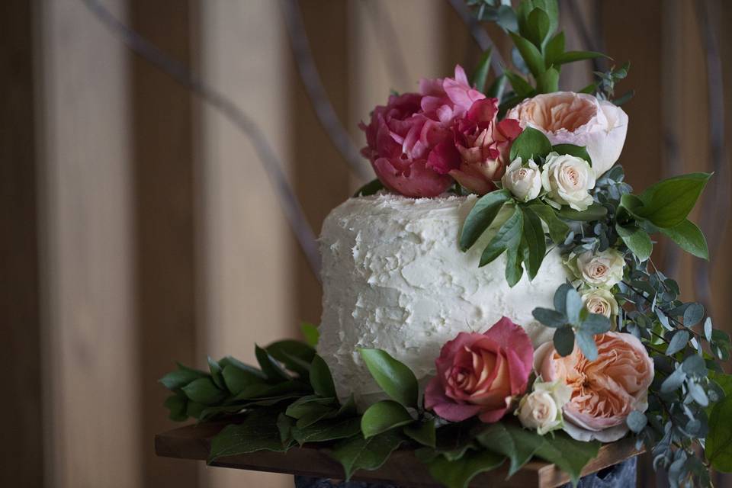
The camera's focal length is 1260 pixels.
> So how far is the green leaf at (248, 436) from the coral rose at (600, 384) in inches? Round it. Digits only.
9
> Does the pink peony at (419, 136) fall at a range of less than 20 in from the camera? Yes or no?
No.
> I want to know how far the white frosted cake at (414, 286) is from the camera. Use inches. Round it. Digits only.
31
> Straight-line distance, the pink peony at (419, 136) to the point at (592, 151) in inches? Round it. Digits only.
4
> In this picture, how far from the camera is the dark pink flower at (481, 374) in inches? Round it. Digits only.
29
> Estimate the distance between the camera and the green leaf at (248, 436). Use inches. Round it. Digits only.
31
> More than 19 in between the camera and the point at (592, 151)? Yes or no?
Yes.
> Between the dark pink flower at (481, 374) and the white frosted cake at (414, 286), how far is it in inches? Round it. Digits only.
3
